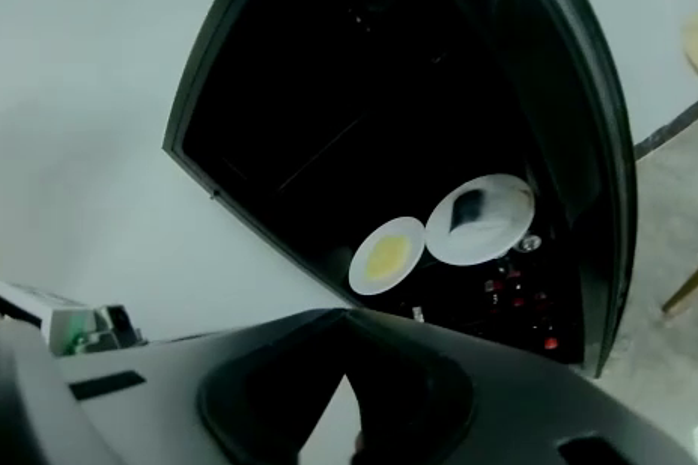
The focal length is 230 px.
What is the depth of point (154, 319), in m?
0.255
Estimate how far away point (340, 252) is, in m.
0.402
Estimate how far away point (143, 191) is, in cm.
32.0
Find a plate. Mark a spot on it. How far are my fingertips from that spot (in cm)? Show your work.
Where the fingertips would meet: at (335, 309), depth ≈ 10.7 cm
Plate: at (406, 227), depth ≈ 37.0 cm
Forward = object depth - fingertip depth = 37.0 - 10.7 = 26.3 cm
Right of the fingertips ≈ 10.2 cm
Down from the fingertips ≈ -1.1 cm
Straight-line distance = √(forward² + right² + down²) = √(26.3² + 10.2² + (-1.1)²) = 28.2 cm
